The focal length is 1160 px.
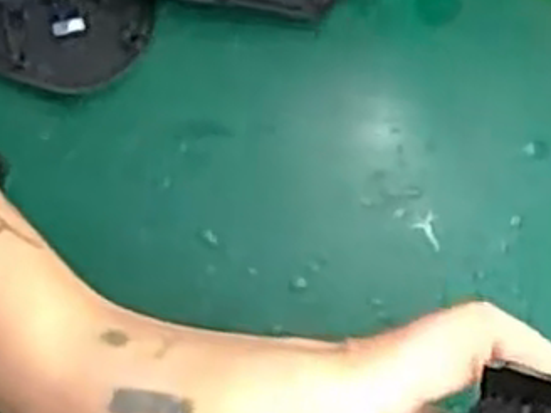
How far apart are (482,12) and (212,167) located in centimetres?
11.6

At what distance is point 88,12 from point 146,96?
0.120ft

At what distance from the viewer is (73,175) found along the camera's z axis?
381mm

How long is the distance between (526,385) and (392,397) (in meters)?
0.035

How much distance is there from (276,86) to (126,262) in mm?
78

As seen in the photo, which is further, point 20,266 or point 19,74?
point 19,74

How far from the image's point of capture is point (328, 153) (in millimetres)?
390

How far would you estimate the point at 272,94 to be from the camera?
39.2 cm

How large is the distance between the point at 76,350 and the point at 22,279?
0.025 m

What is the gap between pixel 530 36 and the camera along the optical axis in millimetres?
416

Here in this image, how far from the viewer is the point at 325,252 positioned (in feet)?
1.253

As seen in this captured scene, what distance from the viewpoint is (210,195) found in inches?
15.13

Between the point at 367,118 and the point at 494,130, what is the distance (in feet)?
0.143

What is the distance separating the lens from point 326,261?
1.252 feet

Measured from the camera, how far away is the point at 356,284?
0.380 meters

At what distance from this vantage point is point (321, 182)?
388 mm

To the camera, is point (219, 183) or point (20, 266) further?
point (219, 183)

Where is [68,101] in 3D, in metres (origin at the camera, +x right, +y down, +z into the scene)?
(-0.070, -0.035, 0.385)

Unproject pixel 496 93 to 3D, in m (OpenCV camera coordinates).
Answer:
(0.076, -0.039, 0.403)

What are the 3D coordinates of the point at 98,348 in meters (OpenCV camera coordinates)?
(-0.046, 0.037, 0.300)

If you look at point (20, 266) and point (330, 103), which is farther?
point (330, 103)
